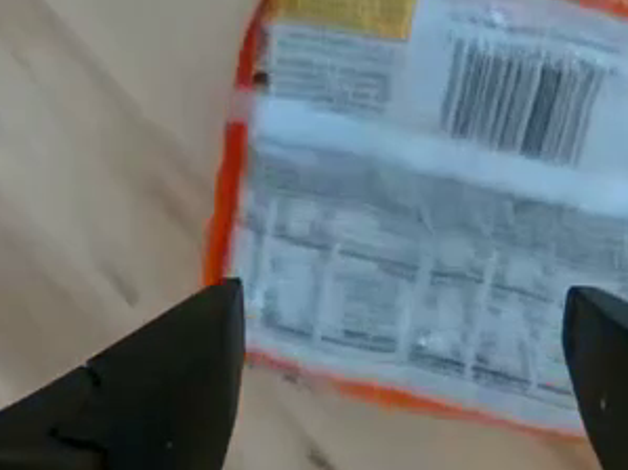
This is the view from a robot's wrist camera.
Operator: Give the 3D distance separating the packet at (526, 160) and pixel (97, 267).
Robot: 4.7 inches
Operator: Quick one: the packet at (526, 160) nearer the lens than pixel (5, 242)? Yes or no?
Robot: Yes
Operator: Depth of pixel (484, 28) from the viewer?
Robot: 5.3 inches
